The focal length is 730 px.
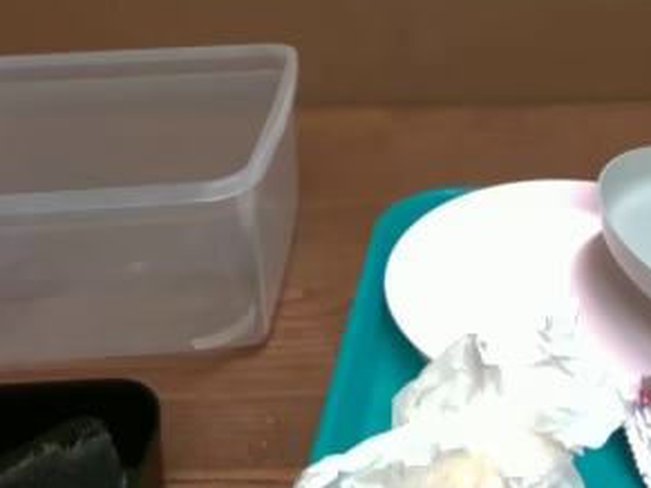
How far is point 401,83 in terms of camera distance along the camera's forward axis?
61.7 centimetres

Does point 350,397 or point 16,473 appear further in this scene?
point 350,397

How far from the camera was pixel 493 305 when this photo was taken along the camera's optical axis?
0.372 meters

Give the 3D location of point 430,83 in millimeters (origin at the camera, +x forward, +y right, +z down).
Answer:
(611, 90, -137)

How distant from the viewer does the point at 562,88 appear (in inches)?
23.17

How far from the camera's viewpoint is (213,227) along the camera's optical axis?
0.330 m

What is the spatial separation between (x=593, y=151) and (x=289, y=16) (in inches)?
10.74

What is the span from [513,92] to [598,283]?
27.1cm

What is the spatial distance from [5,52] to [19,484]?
26.87 inches

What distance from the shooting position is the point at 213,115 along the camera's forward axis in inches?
18.75

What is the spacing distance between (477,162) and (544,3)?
15.3cm

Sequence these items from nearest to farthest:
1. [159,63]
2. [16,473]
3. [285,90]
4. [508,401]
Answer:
[16,473], [508,401], [285,90], [159,63]

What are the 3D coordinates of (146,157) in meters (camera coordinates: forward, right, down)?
(0.500, -0.113, -0.057)

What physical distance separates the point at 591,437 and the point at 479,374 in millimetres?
43

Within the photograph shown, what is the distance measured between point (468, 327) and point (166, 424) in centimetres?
14.5

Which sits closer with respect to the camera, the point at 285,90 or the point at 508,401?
the point at 508,401

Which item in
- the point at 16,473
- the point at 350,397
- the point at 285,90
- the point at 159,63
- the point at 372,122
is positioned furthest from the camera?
the point at 372,122

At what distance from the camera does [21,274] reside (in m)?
0.356

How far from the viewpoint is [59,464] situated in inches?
3.58

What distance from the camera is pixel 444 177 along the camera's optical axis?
1.653 ft

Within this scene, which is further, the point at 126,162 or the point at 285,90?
the point at 126,162

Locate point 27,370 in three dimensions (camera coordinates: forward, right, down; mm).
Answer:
(395, -142, 61)

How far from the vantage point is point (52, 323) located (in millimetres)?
378
